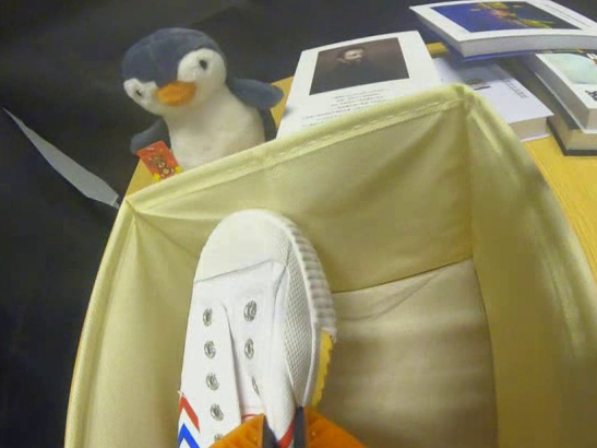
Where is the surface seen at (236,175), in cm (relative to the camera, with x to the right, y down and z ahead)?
(-3.1, -2.9, 18.1)

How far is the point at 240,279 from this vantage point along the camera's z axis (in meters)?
0.164

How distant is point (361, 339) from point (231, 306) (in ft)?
0.446

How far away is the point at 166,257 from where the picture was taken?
0.680 feet

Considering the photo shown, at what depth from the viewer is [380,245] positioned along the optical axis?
229 millimetres

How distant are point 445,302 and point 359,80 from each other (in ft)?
0.896

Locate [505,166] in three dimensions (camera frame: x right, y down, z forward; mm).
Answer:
(79, -28, 120)

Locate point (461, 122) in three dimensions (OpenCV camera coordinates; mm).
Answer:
(75, -56, 150)

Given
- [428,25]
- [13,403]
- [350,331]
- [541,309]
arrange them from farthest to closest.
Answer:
[13,403], [428,25], [350,331], [541,309]

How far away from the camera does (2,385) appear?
1.610 ft

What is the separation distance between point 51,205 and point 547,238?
94.3 cm

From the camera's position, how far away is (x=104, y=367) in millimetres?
139

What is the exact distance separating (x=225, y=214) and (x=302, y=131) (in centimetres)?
7.1

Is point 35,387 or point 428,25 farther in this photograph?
point 35,387

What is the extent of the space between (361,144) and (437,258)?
124 millimetres

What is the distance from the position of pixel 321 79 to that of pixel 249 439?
1.336 feet

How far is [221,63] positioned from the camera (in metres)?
0.317

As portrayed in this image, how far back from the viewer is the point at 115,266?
0.172 meters

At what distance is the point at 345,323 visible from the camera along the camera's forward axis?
0.266 metres

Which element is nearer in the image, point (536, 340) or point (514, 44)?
point (536, 340)

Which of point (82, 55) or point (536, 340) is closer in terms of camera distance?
point (536, 340)

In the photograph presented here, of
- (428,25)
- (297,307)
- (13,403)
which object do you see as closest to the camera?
(297,307)

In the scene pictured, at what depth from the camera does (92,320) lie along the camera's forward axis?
147 millimetres
